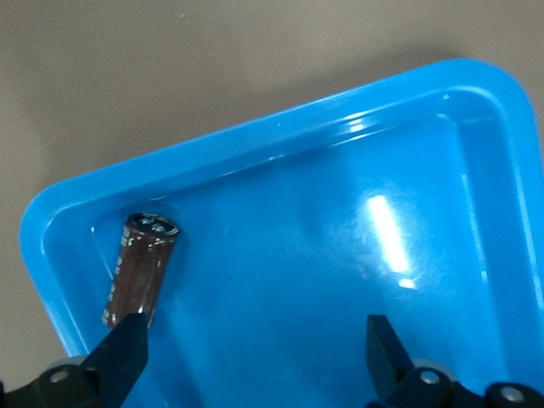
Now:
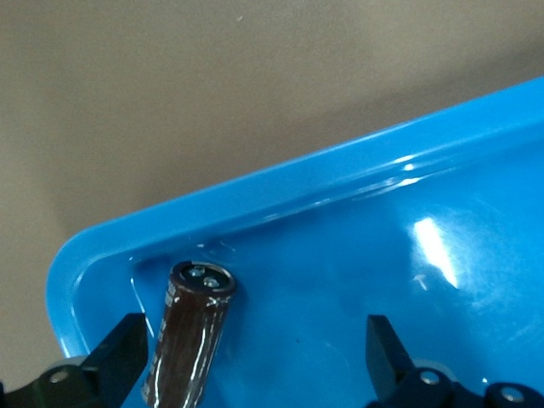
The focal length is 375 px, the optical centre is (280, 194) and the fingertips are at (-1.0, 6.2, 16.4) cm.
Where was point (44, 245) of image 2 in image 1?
[19, 197]
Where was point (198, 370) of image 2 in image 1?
[149, 297]
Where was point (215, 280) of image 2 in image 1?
[161, 226]
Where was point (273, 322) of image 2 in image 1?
[210, 262]
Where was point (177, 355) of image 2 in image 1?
[131, 284]
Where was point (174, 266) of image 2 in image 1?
[128, 215]
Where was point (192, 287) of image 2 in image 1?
[143, 231]
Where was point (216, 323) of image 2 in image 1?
[162, 259]
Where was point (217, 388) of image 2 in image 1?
[165, 317]
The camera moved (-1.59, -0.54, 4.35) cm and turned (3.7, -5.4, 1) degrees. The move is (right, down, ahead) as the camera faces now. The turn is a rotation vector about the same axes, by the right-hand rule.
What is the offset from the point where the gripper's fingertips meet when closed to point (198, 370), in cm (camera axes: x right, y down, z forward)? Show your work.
Match in image 1: (149, 297)
Lens distortion: small
Without the rotation = (149, 297) rotated by (-3.7, 5.4, -1) degrees = (187, 322)
Shift in y = 322 − 370 = -48 px
Pixels from centre = 322 − 194 = 128 px
Depth = (focal length × move down − pixels from centre × move ahead) ÷ shift = (375 × (-0.54) − 128 × 4.35) ÷ (-48) = (-202.5 − 556.8) ÷ (-48) = -759.3 ÷ (-48) = 15.8 cm
Right of the camera = (x − centre x) × depth ÷ focal length = (198 − 280) × 15.8 ÷ 375 = -3.5 cm
Down from the camera = (y − centre y) × depth ÷ focal length = (370 − 194) × 15.8 ÷ 375 = 7.4 cm
Offset = (right, down, depth) − fingertips = (-3.5, 7.4, 15.8) − (-1.0, 6.2, 16.4) = (-2.5, 1.2, -0.6) cm
Would closing now pinch that exact spot? maybe
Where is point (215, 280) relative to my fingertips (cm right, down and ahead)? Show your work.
Match in image 1: (161, 226)
Lens distortion: small
Without the rotation = (161, 226) rotated by (-3.7, 5.4, -1) degrees = (199, 251)
Shift in y = 251 − 280 = -29 px
Pixels from centre = 251 − 194 = 57 px
Depth = (focal length × move down − pixels from centre × move ahead) ÷ shift = (375 × (-0.54) − 57 × 4.35) ÷ (-29) = (-202.5 − 247.95) ÷ (-29) = -450.45 ÷ (-29) = 15.5 cm
Right of the camera = (x − centre x) × depth ÷ focal length = (215 − 280) × 15.5 ÷ 375 = -2.7 cm
Down from the camera = (y − centre y) × depth ÷ focal length = (280 − 194) × 15.5 ÷ 375 = 3.6 cm
Offset = (right, down, depth) − fingertips = (-2.7, 3.6, 15.5) − (-1.0, 6.2, 16.4) = (-1.7, -2.6, -0.9) cm
Would closing now pinch that exact spot? no
